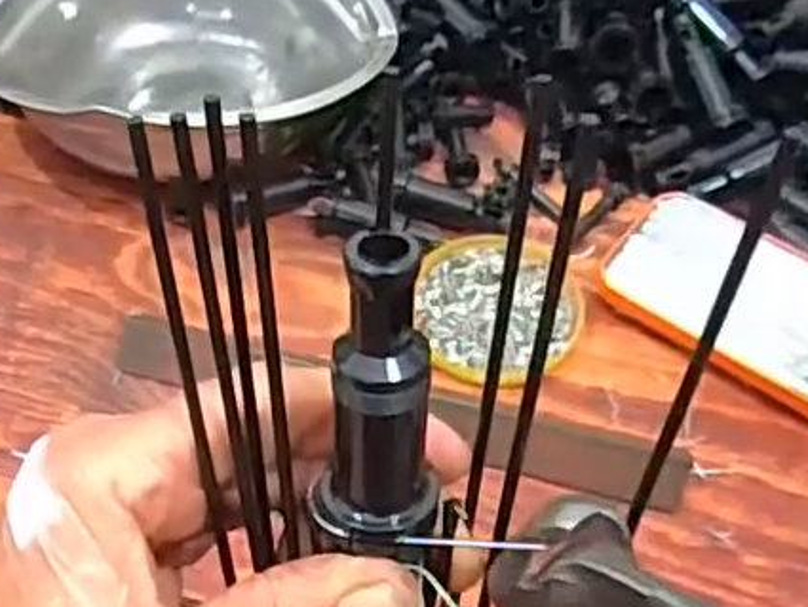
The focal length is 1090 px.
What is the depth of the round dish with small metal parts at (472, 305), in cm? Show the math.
Endpoints: (415, 310), (584, 310)
Actual size ≈ 8.3 cm
Size in the image = 584 − 415 = 169 px
Distance from the camera = focal length × actual size / size in the image = 1090 × 8.3 / 169 = 53.5 cm
